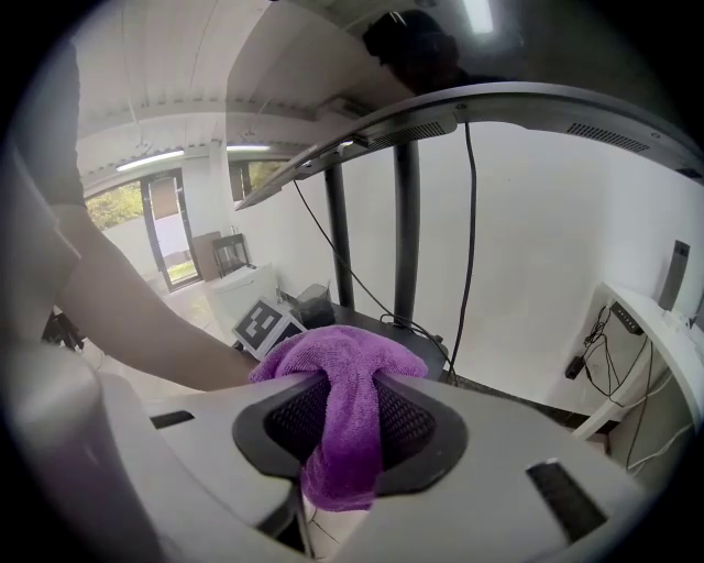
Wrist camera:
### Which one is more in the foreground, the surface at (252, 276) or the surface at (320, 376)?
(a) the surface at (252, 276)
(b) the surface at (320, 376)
b

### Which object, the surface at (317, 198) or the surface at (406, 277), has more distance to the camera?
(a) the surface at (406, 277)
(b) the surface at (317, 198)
b

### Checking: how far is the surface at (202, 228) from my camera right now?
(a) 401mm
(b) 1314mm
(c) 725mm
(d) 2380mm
d

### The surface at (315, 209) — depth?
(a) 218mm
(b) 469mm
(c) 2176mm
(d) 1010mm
d

